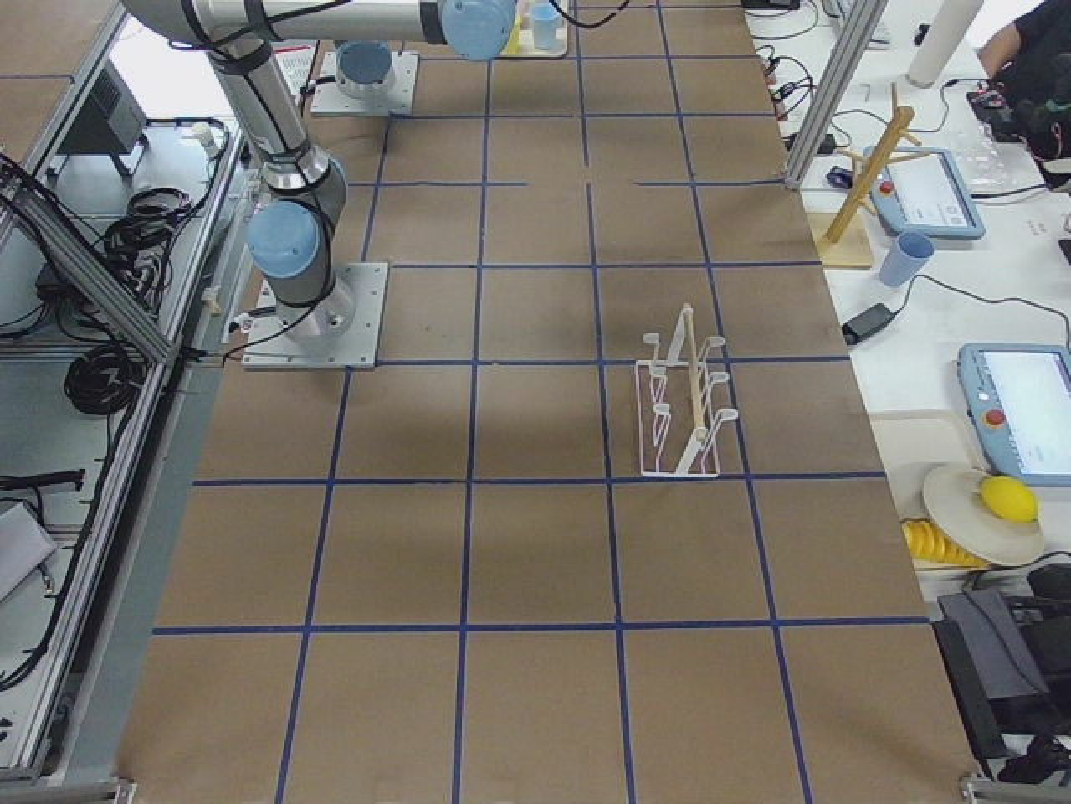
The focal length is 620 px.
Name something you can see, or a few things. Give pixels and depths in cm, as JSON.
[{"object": "blue cup on desk", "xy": [911, 250], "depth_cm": 130.8}, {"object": "yellow lemon", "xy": [1008, 496], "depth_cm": 104.2}, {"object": "cream plate", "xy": [954, 499], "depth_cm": 108.8}, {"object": "aluminium frame post", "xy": [859, 34], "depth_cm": 110.0}, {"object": "wooden mug tree stand", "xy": [842, 237], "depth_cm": 140.7}, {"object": "white wire cup rack", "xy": [680, 419], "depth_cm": 111.5}]
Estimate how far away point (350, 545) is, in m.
1.009
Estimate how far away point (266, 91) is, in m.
0.928
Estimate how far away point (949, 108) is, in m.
1.664
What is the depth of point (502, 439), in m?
1.100
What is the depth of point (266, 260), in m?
1.026
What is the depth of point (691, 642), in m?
0.932
